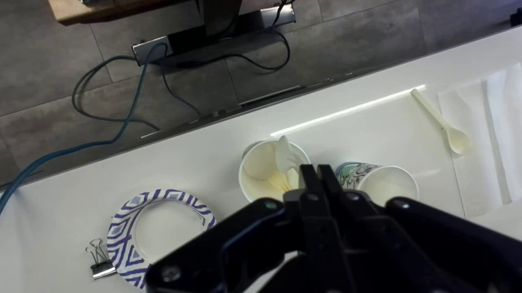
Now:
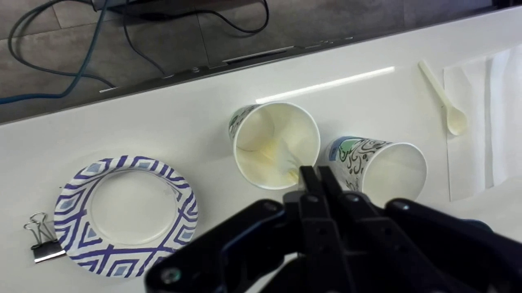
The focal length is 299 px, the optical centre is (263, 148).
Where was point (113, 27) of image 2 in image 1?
[155, 76]
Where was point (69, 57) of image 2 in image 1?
[119, 106]
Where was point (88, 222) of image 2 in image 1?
[133, 245]
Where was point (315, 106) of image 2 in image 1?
[317, 137]
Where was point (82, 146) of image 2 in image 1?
[127, 183]
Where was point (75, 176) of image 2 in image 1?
[122, 208]
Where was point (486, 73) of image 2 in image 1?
[483, 94]
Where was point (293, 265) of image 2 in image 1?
on the gripper
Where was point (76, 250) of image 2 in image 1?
[124, 268]
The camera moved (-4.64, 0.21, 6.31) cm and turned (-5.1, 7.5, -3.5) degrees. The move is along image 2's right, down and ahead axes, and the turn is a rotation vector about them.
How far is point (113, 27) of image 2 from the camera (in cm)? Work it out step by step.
Same point in image 1: (155, 76)
Lens distortion: small
Without the rotation = (155, 76) rotated by (5.1, -7.5, 3.5) degrees = (110, 34)
Shift in y = 34 - 27 = 7 px, too small to triangulate
Depth by eye ~ 103.9 cm
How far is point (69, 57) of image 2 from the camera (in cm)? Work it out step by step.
Same point in image 1: (119, 106)
Lens distortion: small
Without the rotation = (119, 106) rotated by (5.1, -7.5, 3.5) degrees = (68, 63)
Shift in y = 63 - 57 = 6 px, too small to triangulate
Depth by eye ~ 102.3 cm
